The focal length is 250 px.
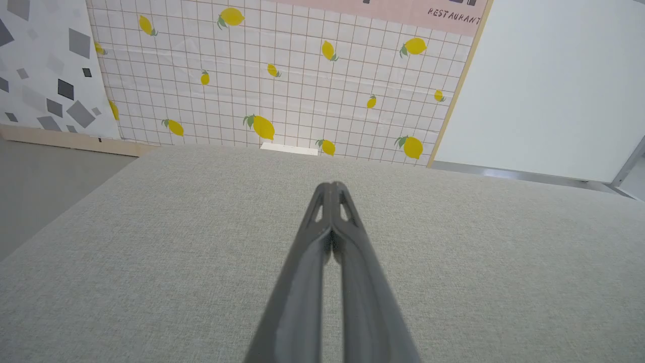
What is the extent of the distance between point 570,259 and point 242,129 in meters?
0.96

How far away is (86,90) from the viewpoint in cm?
88.9

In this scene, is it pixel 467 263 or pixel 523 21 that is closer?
pixel 467 263

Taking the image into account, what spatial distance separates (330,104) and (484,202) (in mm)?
648

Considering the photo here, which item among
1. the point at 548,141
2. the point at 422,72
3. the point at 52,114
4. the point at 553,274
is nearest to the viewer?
the point at 553,274

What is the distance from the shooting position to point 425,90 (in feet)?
2.89

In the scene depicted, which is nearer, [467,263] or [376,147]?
[467,263]

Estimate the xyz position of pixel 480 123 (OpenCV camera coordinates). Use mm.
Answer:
(726, -223, 1107)

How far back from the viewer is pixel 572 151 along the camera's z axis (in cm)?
116.6

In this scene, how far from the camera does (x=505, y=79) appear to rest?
3.310ft

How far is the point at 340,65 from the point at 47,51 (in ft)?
3.40

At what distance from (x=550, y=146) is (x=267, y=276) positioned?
1500 millimetres

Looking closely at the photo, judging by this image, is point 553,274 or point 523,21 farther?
point 523,21

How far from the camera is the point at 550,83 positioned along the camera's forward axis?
1.01 m

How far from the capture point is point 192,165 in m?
0.40

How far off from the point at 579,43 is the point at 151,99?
1688 mm

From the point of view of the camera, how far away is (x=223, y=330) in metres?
0.18

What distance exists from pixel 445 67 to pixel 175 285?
95.8cm

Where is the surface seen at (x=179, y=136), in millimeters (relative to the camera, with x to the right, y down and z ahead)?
(-567, -145, 988)

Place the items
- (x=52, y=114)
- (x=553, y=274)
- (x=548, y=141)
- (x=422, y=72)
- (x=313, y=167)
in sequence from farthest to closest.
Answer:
(x=548, y=141) > (x=52, y=114) > (x=422, y=72) > (x=313, y=167) > (x=553, y=274)

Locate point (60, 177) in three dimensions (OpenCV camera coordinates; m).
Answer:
(-0.968, 0.020, 0.878)

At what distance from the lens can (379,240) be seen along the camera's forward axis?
0.28 metres

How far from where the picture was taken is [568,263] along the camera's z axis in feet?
0.93
